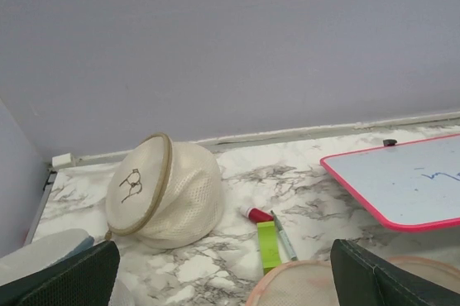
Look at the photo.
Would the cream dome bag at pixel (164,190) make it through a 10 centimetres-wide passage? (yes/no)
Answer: No
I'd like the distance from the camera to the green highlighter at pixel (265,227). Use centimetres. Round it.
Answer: ~51 centimetres
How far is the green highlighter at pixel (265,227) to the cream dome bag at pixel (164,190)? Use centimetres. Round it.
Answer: ~15 centimetres
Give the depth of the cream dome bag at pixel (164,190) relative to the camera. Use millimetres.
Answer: ~459 millimetres
